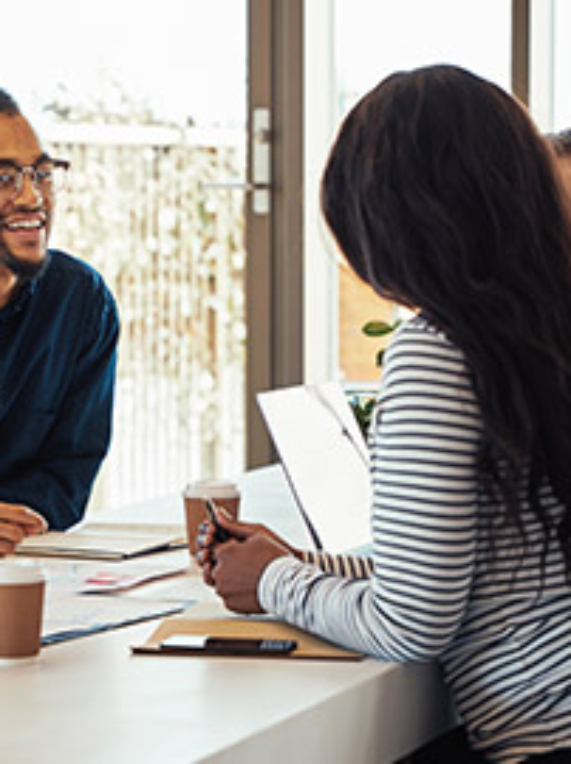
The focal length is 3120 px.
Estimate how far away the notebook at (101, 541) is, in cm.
423.4
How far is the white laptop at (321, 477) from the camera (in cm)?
426.3
